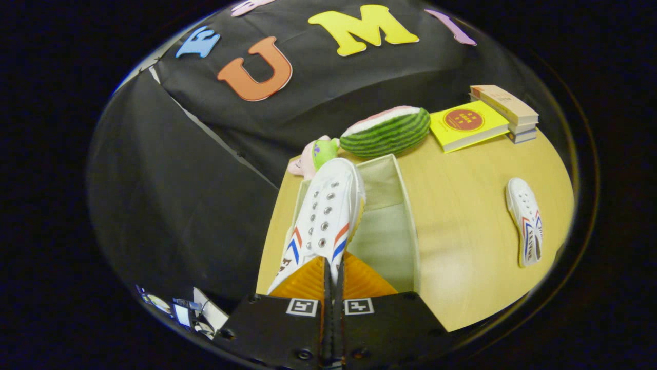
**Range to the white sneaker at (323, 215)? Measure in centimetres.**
16.2 cm

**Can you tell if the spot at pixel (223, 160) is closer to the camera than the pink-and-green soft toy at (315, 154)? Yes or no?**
no

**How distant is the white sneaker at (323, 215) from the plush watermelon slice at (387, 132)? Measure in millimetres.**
369 mm

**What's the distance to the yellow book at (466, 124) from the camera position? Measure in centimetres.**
36.2 cm

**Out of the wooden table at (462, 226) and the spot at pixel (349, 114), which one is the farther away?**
the spot at pixel (349, 114)

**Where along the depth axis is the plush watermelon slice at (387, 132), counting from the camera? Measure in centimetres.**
42.0 cm

